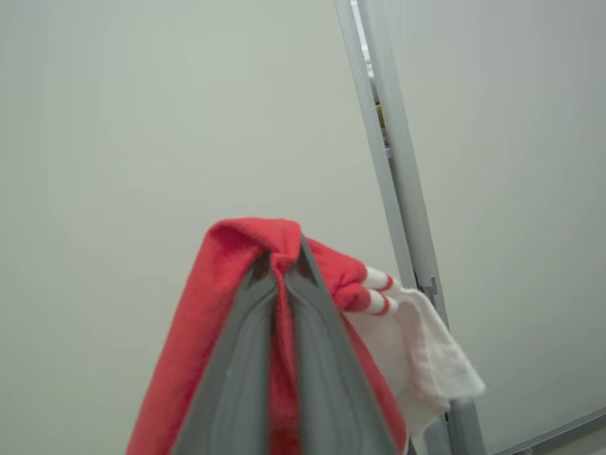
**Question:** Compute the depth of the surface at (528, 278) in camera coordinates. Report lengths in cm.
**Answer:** about 67.0 cm

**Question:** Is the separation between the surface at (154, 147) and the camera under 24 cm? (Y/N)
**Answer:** N

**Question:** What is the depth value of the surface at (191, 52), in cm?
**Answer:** about 53.4 cm

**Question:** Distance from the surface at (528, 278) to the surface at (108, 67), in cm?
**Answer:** about 91.3 cm

